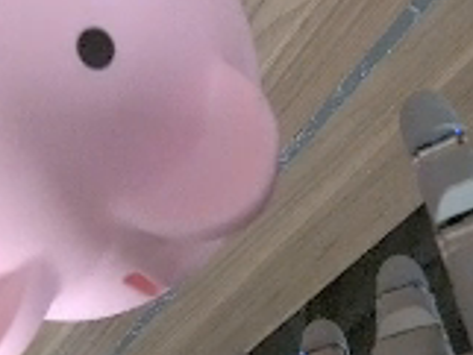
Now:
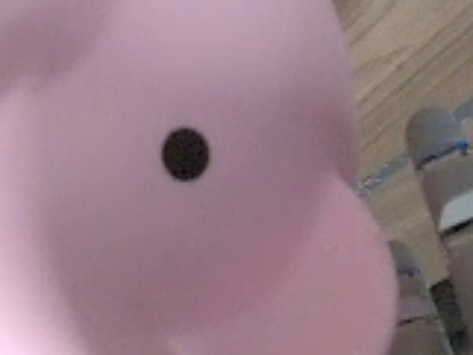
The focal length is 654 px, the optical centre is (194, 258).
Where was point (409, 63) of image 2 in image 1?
[314, 15]
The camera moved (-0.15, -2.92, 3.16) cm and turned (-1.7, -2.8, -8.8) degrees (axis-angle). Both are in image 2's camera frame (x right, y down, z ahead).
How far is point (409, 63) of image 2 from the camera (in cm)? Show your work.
In image 1: (314, 15)
Lens distortion: small, but non-square pixels can throw off triangulation
Estimated depth ≈ 26.9 cm
